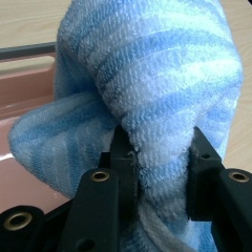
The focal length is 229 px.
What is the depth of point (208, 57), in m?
0.086
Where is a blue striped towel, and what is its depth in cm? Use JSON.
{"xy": [149, 79], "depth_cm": 8.0}
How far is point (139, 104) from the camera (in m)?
0.081
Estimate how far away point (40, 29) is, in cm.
35.2
